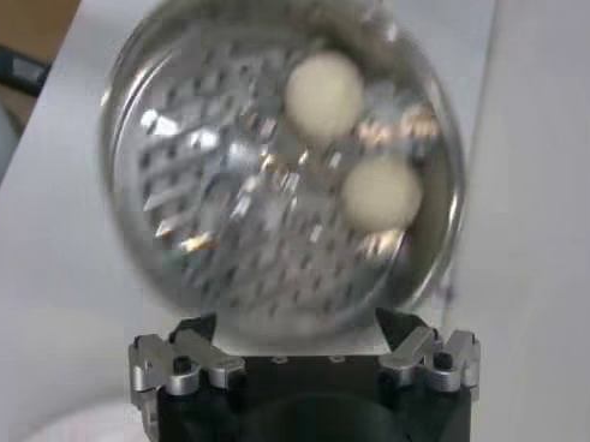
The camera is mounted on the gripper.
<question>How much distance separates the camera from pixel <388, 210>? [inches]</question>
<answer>14.6 in</answer>
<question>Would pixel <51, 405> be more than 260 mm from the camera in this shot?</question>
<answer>yes</answer>
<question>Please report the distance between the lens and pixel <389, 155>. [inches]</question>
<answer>15.4 in</answer>
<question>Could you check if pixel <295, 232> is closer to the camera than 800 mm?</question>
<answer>yes</answer>
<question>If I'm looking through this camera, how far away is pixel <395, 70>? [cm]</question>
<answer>37.1 cm</answer>
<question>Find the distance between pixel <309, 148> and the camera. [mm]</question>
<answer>380 mm</answer>
